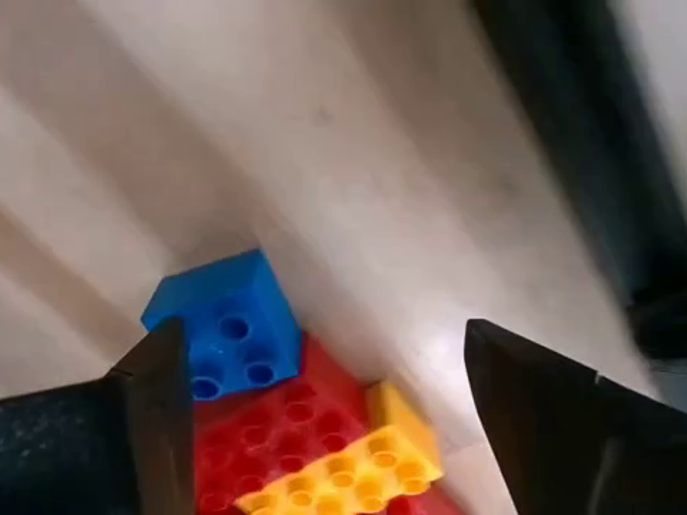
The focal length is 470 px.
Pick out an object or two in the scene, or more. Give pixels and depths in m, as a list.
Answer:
- blue block (222, 341): 0.114 m

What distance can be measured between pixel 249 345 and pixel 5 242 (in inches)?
2.93

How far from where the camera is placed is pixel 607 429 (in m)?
0.060

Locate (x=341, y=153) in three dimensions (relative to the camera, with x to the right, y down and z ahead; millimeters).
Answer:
(-1, -26, 118)

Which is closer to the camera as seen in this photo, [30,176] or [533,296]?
[30,176]

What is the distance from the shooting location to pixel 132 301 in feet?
0.446

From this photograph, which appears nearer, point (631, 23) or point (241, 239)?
point (631, 23)

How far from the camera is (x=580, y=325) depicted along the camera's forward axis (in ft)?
0.484

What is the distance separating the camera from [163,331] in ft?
0.308

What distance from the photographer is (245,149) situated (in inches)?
4.57

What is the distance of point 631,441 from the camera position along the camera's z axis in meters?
0.056

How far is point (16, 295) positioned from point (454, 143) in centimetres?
13.1

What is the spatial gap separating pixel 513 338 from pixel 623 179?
5.3cm

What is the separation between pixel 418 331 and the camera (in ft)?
0.479

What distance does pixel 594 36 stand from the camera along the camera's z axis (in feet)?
0.319

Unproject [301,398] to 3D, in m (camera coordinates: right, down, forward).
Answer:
(-0.012, 0.040, 0.130)
